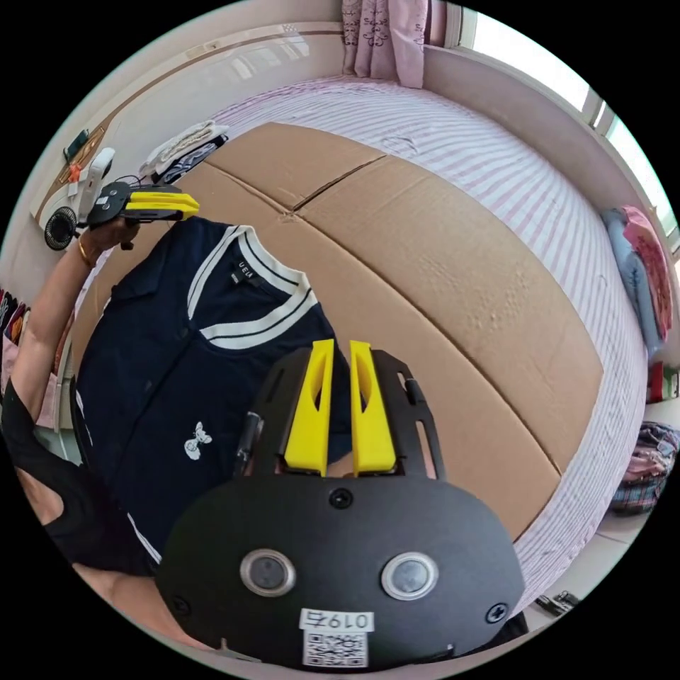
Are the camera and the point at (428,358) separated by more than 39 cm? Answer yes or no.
no
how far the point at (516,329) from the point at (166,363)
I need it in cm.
56.6 cm
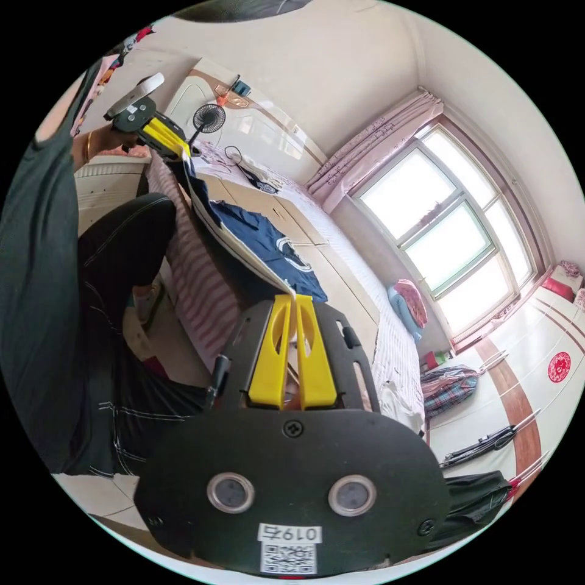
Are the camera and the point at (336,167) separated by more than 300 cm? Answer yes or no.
no
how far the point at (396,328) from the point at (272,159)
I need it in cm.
220.0 cm
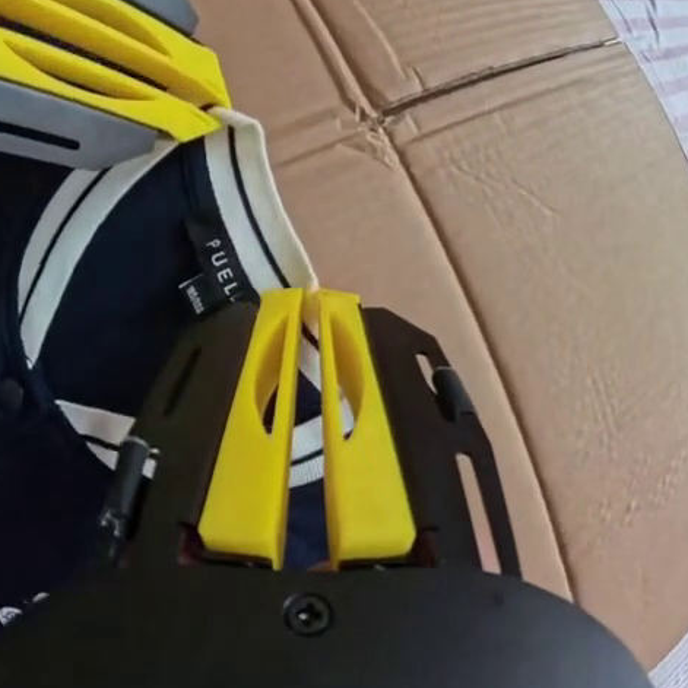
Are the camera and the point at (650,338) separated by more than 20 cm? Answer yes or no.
yes
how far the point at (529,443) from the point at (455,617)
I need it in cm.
26.1 cm
